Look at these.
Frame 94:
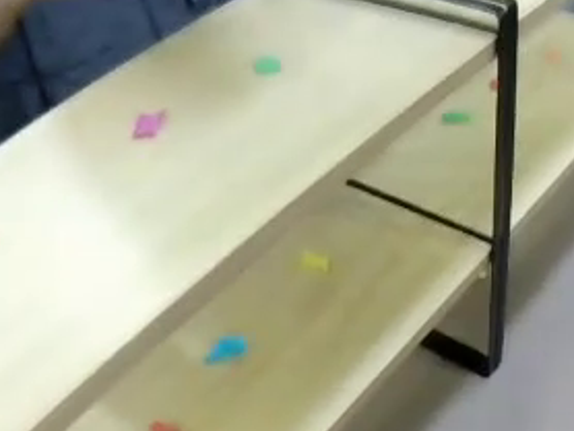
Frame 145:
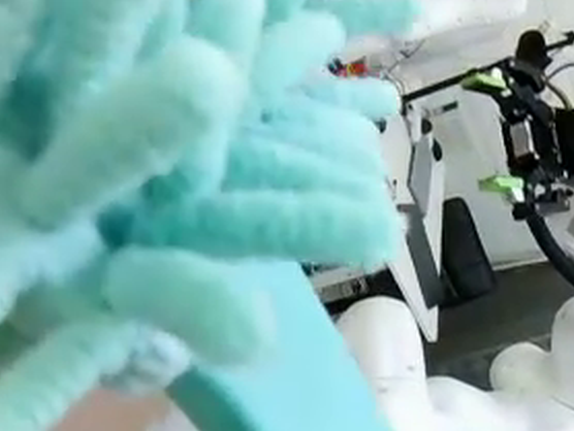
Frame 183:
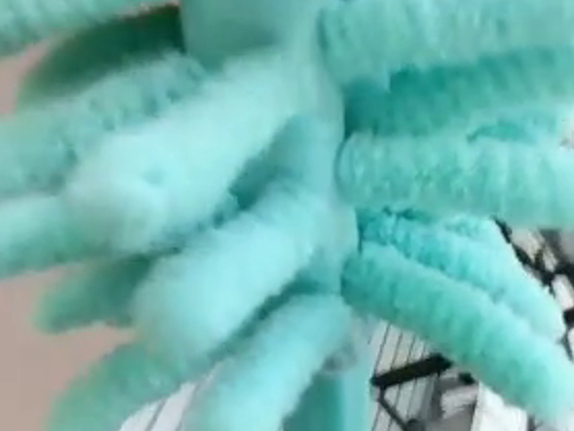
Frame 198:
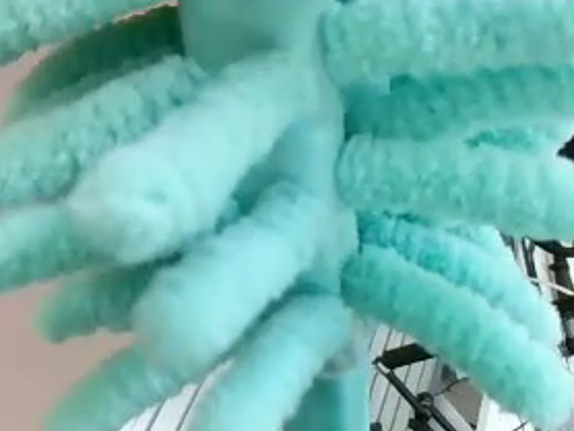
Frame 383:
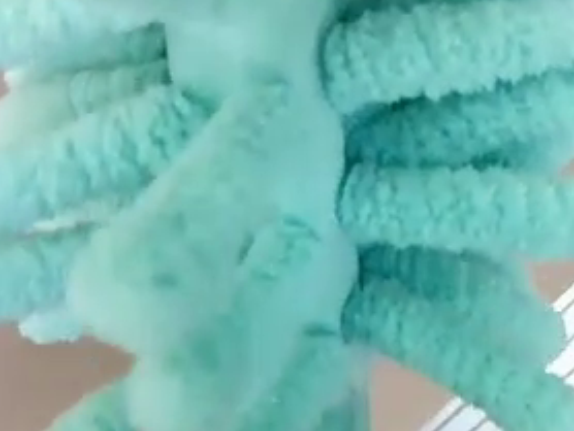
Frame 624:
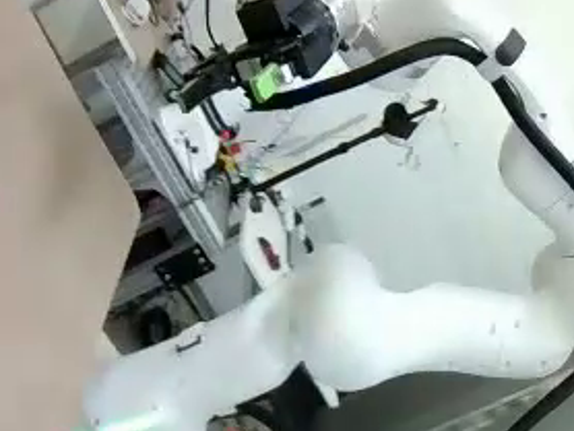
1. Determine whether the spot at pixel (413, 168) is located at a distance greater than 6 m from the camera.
No.
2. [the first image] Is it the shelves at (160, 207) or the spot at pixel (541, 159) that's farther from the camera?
The spot at pixel (541, 159) sits farther back.
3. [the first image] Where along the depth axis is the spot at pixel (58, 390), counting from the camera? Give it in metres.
About 0.280 m from the camera.
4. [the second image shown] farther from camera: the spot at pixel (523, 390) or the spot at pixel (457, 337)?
The spot at pixel (457, 337) is more distant.
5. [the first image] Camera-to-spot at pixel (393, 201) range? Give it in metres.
About 0.621 m from the camera.
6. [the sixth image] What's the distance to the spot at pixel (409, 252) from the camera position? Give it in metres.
The spot at pixel (409, 252) sits about 3.643 m away.
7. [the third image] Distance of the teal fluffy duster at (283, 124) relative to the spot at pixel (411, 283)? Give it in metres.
About 0.025 m, straight-line.
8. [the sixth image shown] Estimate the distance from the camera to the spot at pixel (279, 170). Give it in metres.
It's 2.579 m away.
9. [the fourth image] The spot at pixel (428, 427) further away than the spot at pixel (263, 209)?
Yes.
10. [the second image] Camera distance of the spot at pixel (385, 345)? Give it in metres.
0.904 m from the camera.
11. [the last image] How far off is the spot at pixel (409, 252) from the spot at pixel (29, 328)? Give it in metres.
Looks like 3.148 m.
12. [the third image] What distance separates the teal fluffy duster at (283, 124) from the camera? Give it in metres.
Roughly 0.082 m from the viewpoint.
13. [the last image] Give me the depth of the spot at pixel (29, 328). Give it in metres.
Looks like 0.605 m.
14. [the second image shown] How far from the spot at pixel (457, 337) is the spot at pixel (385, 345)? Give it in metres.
Just about 3.038 m.
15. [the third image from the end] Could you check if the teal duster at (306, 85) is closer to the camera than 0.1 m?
Yes.
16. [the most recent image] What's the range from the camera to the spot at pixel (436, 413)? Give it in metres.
3.700 m from the camera.
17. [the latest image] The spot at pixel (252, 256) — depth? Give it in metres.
2.067 m from the camera.
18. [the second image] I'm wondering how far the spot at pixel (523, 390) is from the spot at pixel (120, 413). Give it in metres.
About 0.611 m apart.
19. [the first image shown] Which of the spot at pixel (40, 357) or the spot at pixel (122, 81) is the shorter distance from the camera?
The spot at pixel (40, 357).
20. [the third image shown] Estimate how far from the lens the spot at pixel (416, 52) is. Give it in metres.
It's roughly 0.081 m from the lens.
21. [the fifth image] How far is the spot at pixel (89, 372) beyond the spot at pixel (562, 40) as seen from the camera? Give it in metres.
I'd say 0.420 m.
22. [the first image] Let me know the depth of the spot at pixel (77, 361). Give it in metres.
Around 0.291 m.
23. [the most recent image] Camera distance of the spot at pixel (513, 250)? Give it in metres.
Maybe 3.757 m.
